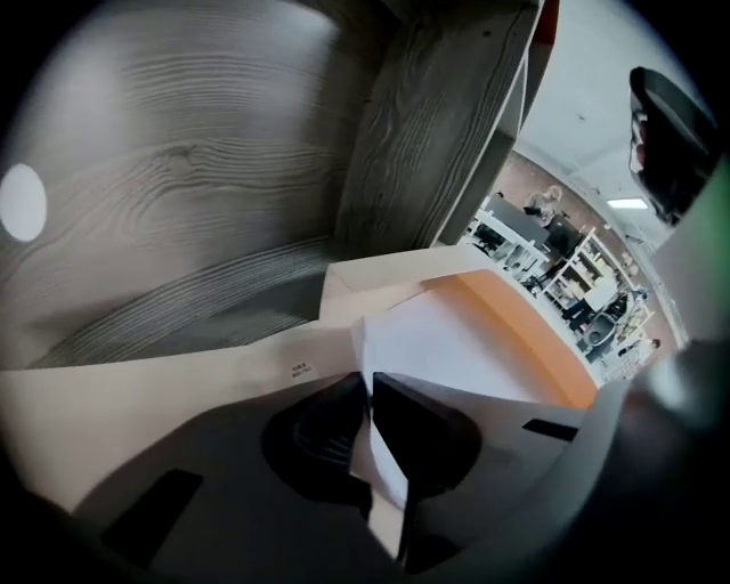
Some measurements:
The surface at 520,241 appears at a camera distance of 158.3 centimetres.
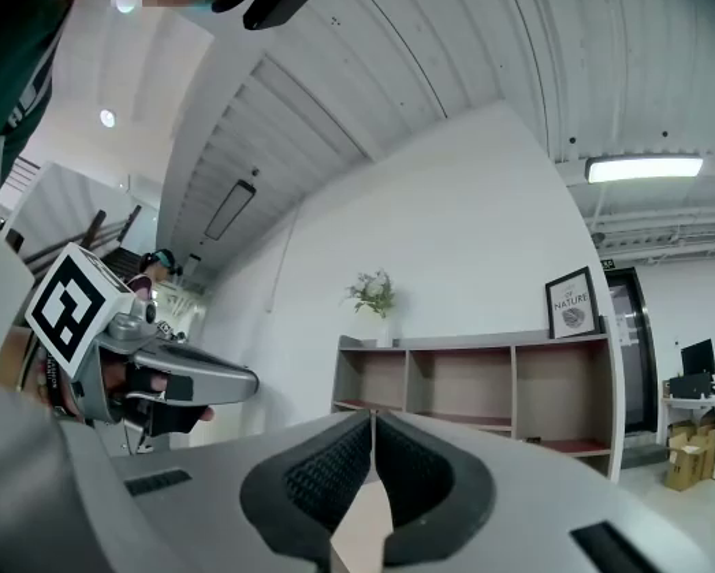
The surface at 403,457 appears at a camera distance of 6.7 centimetres.
